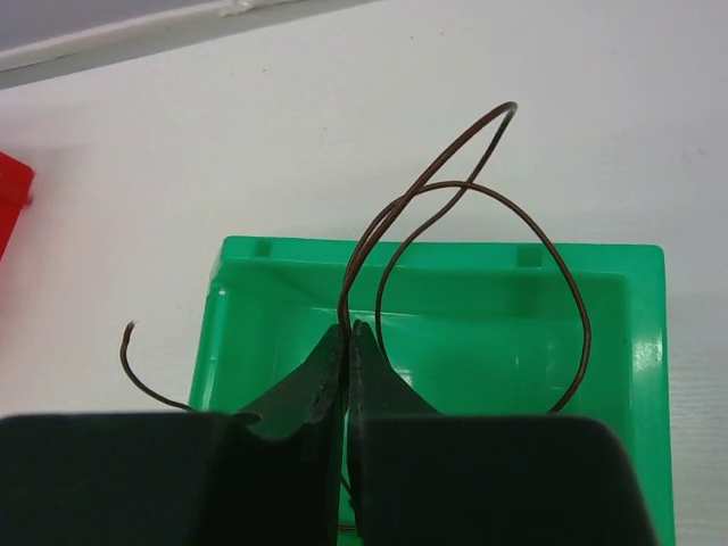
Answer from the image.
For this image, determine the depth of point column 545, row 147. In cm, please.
22.7 centimeters

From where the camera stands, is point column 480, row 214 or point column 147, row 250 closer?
point column 480, row 214

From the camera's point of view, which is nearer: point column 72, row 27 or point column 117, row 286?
point column 117, row 286

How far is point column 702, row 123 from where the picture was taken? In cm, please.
20.9 centimeters

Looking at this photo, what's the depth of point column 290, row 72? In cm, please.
28.8 centimeters

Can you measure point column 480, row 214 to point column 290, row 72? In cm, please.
15.9 centimeters

